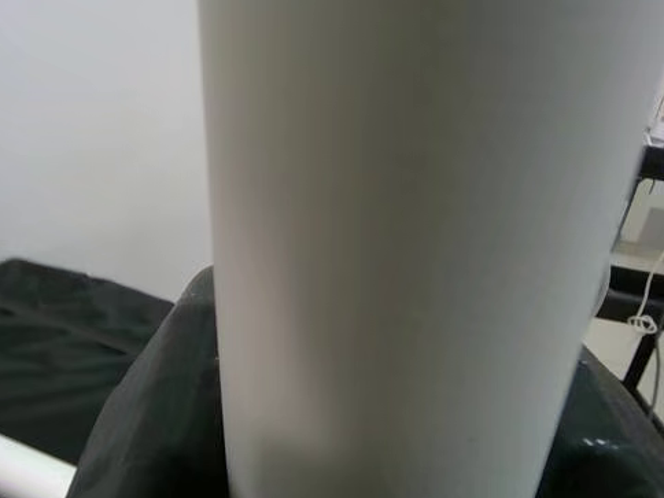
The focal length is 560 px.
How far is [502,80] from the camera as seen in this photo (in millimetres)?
48

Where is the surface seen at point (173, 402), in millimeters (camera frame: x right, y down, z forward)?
(-18, 17, 59)

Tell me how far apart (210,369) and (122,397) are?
1.0cm

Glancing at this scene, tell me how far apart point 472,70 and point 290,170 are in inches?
0.74

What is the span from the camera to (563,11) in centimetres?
4.7

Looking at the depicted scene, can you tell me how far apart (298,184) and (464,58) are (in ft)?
0.061

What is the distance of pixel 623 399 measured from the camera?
0.239 feet

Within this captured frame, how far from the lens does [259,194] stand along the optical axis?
0.056 metres

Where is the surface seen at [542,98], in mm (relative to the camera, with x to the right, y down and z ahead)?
(18, -13, 49)

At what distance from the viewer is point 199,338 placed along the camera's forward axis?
0.221 feet

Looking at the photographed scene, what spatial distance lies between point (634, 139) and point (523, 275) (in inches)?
0.67

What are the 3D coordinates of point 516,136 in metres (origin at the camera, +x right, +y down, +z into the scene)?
(0.016, -0.010, 0.050)

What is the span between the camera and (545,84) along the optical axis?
1.92 inches

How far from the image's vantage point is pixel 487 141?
0.050m

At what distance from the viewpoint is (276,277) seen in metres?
0.058

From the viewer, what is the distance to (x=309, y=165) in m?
0.052

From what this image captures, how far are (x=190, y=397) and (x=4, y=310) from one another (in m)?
0.601
